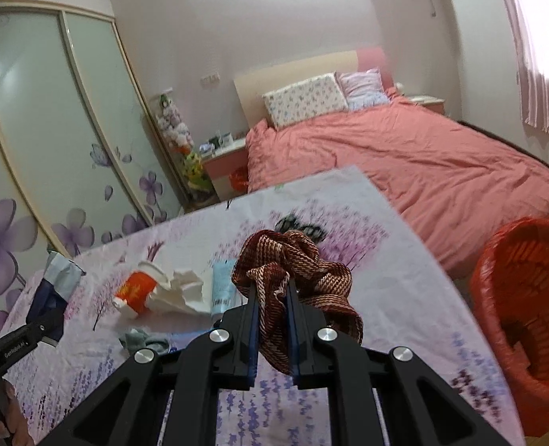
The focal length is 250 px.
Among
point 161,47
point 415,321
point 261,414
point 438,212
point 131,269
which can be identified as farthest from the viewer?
point 161,47

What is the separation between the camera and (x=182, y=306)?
25.2 cm

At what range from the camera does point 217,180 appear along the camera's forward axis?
6.603ft

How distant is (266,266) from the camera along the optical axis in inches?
4.63

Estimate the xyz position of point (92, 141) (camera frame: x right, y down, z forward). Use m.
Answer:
(-1.134, -0.512, 1.165)

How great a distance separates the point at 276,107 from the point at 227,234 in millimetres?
1692

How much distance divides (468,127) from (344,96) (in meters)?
1.70

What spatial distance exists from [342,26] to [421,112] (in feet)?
3.56

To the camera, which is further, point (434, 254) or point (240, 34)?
point (240, 34)

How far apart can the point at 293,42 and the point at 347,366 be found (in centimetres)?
229.5

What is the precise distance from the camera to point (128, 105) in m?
1.59

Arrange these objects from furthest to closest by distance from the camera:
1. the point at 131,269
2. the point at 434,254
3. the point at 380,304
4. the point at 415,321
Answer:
1. the point at 434,254
2. the point at 131,269
3. the point at 380,304
4. the point at 415,321

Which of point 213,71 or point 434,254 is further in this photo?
point 213,71

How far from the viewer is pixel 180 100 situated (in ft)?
6.21

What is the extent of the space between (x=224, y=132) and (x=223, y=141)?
0.456ft

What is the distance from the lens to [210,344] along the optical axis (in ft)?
0.23

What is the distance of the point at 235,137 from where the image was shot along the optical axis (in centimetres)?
211.5

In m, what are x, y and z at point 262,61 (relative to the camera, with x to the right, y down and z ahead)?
(-0.108, -1.388, 1.783)

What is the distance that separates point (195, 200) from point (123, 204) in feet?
3.06

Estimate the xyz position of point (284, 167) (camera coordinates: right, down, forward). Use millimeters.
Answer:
(51, -276, 1193)

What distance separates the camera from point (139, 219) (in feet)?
5.05

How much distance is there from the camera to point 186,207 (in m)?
2.27

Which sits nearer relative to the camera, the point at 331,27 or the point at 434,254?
the point at 434,254
